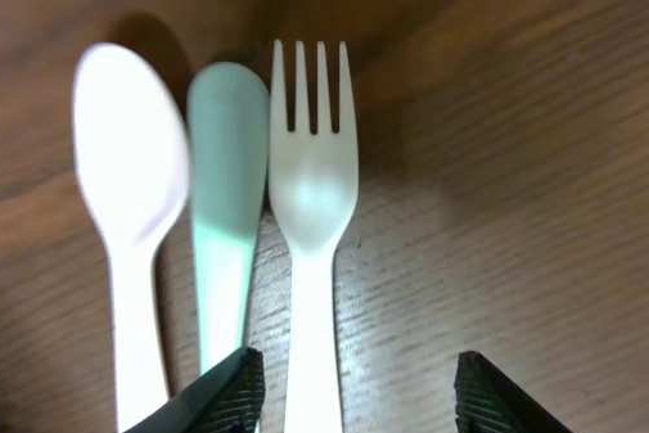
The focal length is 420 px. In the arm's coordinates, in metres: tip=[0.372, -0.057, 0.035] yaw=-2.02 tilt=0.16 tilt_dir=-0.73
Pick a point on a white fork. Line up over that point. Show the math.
White fork: pixel (314, 159)
Where the gripper would land: (351, 298)
Gap right in the picture ≈ -0.011 m
Gap up in the picture ≈ 0.046 m
Picture right, in the arm's axes = (cos(yaw), sin(yaw)) = (cos(-2.02), sin(-2.02)) = (-0.434, -0.901)
Picture up, in the arm's axes = (-sin(yaw), cos(yaw)) = (0.901, -0.434)
Move = gap right · picture right + gap up · picture up = -0.011 · (-0.434, -0.901) + 0.046 · (0.901, -0.434) = (0.046, -0.010) m
Goal = tip + move = (0.372, -0.057) + (0.046, -0.010) = (0.418, -0.067) m
Length of the move = √(0.046² + (-0.010)²) = 0.047 m
Lined up to begin with (within 0.02 m)? 0.047 ≥ 0.02, so no
